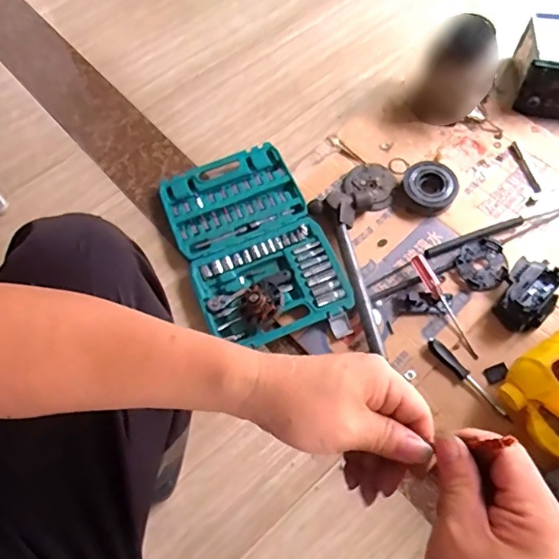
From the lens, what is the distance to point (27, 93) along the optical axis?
1121 mm

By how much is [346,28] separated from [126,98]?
1.894 feet

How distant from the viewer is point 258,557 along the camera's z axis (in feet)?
2.398

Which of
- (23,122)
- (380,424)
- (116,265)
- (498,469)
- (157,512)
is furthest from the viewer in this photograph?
(23,122)

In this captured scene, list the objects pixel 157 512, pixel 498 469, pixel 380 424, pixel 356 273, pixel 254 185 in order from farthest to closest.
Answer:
pixel 254 185 → pixel 356 273 → pixel 157 512 → pixel 380 424 → pixel 498 469

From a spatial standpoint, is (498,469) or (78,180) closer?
(498,469)

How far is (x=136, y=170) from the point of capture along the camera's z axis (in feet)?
3.391

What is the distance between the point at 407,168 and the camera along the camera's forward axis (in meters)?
1.004

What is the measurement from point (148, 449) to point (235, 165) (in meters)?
0.665

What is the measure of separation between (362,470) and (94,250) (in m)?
0.266

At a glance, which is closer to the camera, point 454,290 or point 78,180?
point 454,290

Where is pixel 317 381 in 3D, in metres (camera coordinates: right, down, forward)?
(0.023, 0.062, 0.303)

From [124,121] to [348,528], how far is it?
3.003 feet

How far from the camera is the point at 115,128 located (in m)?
1.087

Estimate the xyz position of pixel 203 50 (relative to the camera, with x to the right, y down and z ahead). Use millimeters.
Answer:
(-183, -553, 1203)

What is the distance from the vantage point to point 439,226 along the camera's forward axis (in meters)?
0.961

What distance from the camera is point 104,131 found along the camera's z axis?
108.1cm

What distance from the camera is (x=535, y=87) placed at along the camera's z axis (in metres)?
1.030

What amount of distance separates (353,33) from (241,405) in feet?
3.882

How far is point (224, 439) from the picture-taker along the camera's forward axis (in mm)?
786

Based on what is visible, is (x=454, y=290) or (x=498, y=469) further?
(x=454, y=290)

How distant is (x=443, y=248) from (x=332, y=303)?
244mm

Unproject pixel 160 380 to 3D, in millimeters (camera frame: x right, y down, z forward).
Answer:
(-73, 62, 305)
